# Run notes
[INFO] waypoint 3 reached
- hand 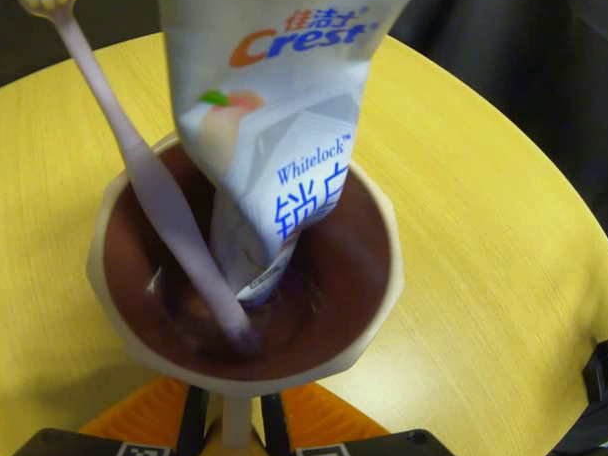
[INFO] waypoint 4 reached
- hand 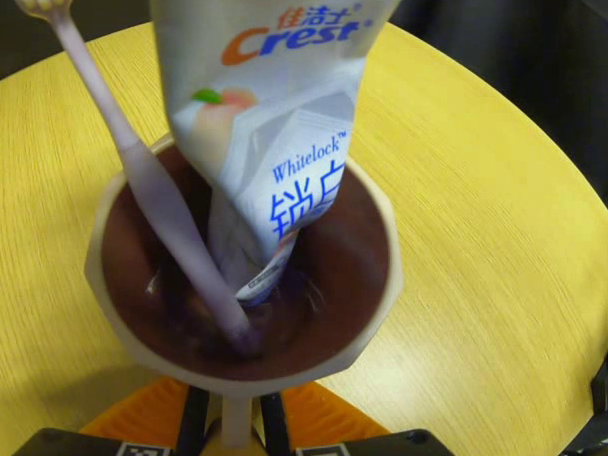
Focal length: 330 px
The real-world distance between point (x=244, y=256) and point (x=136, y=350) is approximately 0.039 m.
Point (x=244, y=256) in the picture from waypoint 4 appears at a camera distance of 0.084 m.
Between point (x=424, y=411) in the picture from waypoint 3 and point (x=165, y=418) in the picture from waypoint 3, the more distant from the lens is point (x=424, y=411) in the picture from waypoint 3.
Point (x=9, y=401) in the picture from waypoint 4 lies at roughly 0.100 m from the camera.
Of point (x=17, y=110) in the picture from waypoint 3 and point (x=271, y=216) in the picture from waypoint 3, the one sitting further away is point (x=17, y=110) in the picture from waypoint 3.
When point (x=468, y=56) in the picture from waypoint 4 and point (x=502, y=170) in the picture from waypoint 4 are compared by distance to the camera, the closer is point (x=502, y=170) in the picture from waypoint 4.
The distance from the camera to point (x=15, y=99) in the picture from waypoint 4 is 0.197 m.
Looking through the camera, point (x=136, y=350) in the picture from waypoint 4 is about 0.059 m away.
